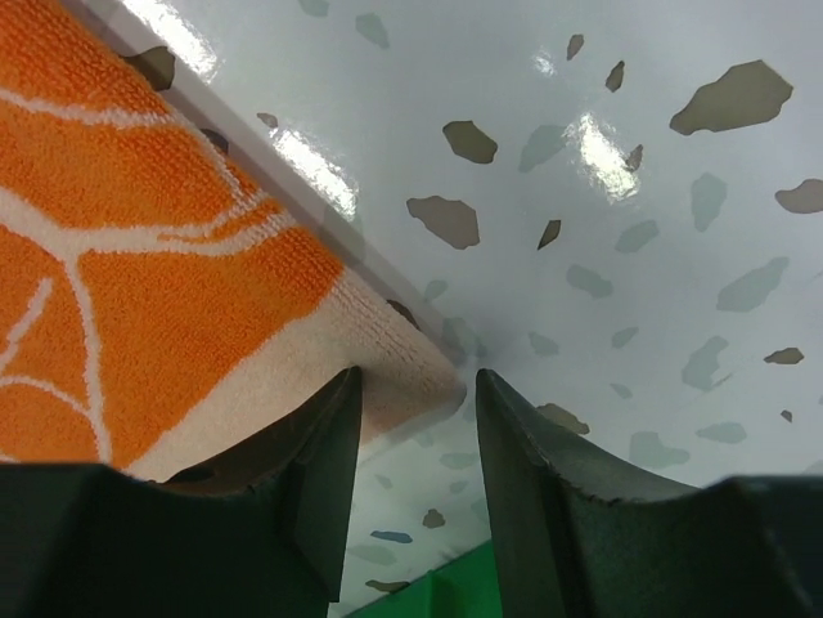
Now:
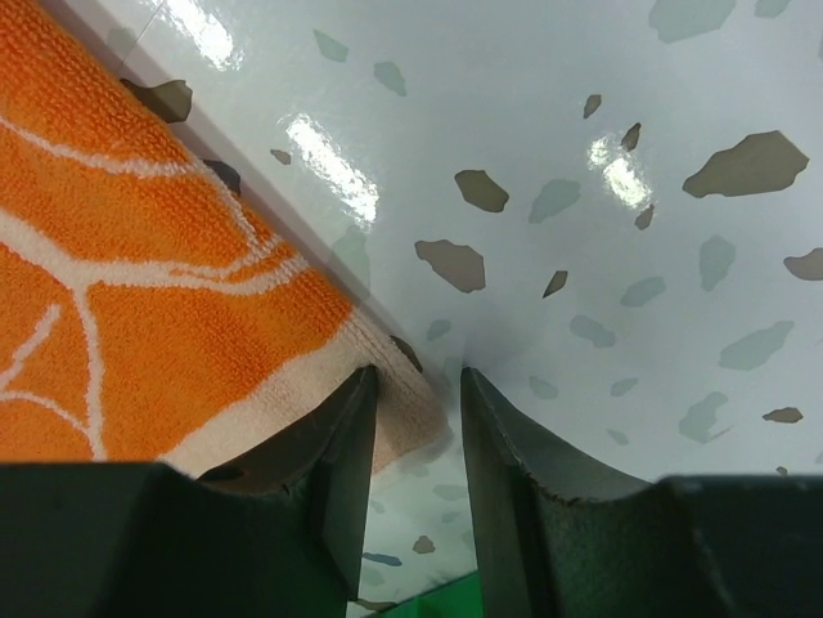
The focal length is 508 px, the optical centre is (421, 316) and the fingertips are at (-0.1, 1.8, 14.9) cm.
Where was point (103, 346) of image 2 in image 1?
[98, 320]
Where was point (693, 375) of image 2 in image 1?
[692, 320]
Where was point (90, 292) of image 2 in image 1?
[81, 262]
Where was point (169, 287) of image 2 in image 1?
[160, 252]
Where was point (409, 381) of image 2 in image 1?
[407, 346]
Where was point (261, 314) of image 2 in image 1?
[249, 277]
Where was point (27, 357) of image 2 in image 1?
[22, 337]
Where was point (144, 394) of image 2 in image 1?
[143, 368]
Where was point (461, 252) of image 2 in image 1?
[453, 208]
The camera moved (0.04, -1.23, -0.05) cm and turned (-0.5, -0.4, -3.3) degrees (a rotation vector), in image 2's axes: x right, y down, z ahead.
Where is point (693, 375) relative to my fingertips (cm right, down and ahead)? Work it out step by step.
Match in image 1: (692, 320)
Lens distortion: small
Without the rotation = (692, 320) rotated by (0.5, 0.4, 3.3) degrees = (696, 331)
Disparity in y = 331 − 375 = -44 px
Pixels from centre = 331 − 316 = 15 px
Depth = (focal length × move down − pixels from centre × move ahead) / disparity = (508 × (-1.23) − 15 × (-0.05)) / (-44) = (-624.84 − (-0.75)) / (-44) = -624.09 / (-44) = 14.2 cm
Right of the camera = (x − centre x) × depth / focal length = (693 − 421) × 14.2 / 508 = 7.6 cm
Down from the camera = (y − centre y) × depth / focal length = (375 − 316) × 14.2 / 508 = 1.6 cm
Offset = (right, down, depth) − fingertips = (7.6, 1.6, 14.2) − (-0.1, 1.8, 14.9) = (7.7, -0.2, -0.7) cm
Is that point where the fingertips would close? no
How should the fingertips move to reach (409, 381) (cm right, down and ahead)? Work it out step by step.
Match in image 1: (407, 346)
Lens distortion: small
Without the rotation = (407, 346) rotated by (0.5, 0.4, 3.3) degrees = (409, 341)
Disparity in y = 341 − 381 = -40 px
Pixels from centre = 341 − 316 = 25 px
Depth = (focal length × move down − pixels from centre × move ahead) / disparity = (508 × (-1.23) − 25 × (-0.05)) / (-40) = (-624.84 − (-1.25)) / (-40) = -623.59 / (-40) = 15.6 cm
Right of the camera = (x − centre x) × depth / focal length = (409 − 421) × 15.6 / 508 = -0.4 cm
Down from the camera = (y − centre y) × depth / focal length = (381 − 316) × 15.6 / 508 = 2.0 cm
Offset = (right, down, depth) − fingertips = (-0.4, 2.0, 15.6) − (-0.1, 1.8, 14.9) = (-0.3, 0.2, 0.7) cm
Is that point where the fingertips would close? yes
